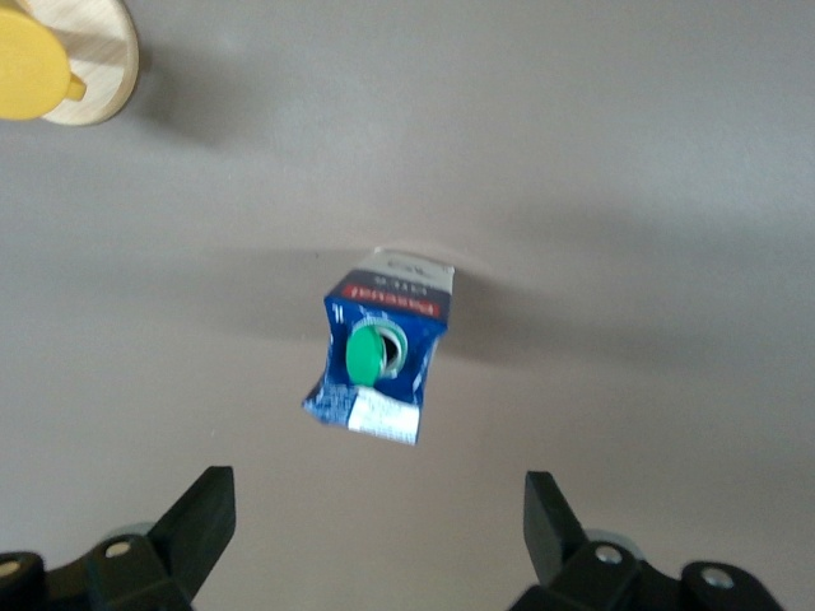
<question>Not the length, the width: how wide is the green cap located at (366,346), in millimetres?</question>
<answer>21 millimetres</answer>
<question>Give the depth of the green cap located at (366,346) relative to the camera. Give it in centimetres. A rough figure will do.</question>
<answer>27 centimetres</answer>
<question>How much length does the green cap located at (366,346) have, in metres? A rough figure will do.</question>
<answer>0.03 metres</answer>
